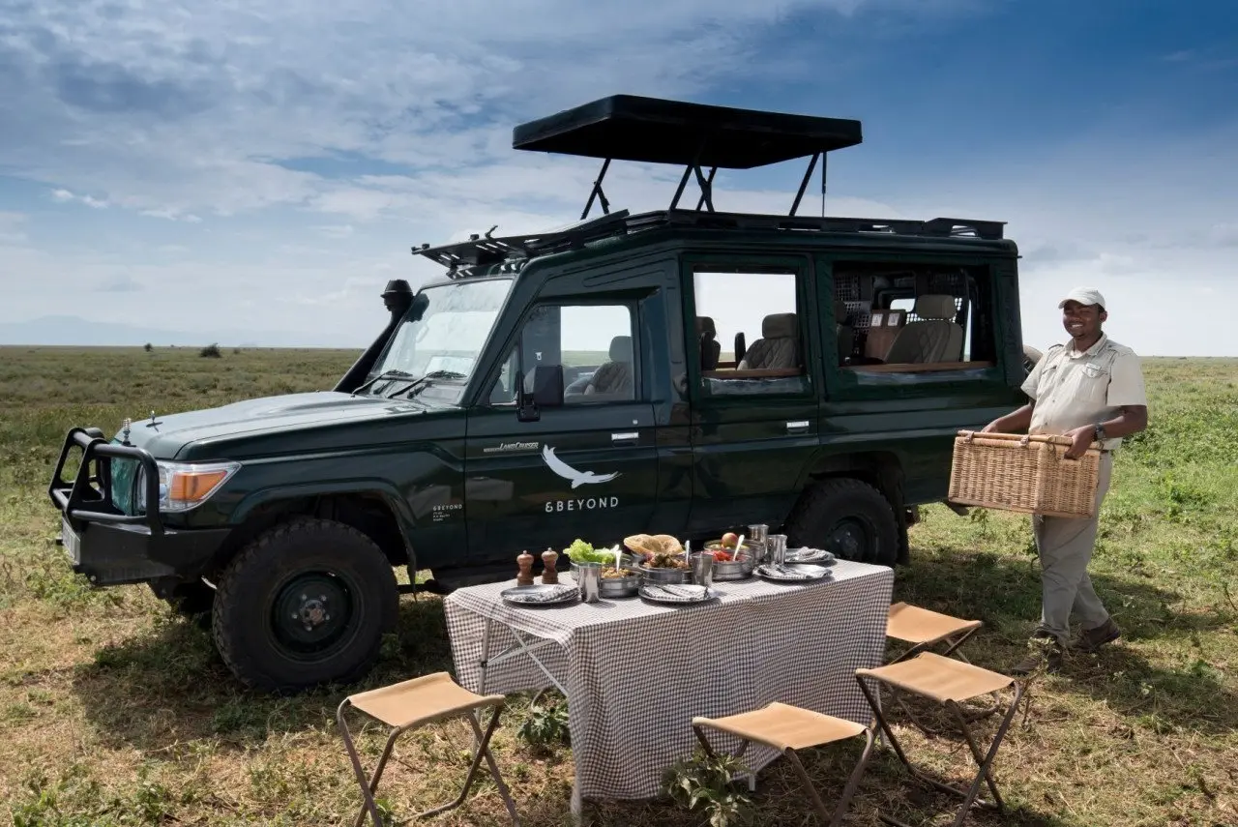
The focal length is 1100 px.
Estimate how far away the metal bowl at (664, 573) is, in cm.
464.1
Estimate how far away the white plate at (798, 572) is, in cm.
484.8
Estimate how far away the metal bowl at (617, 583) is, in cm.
452.7
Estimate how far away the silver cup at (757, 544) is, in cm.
512.5
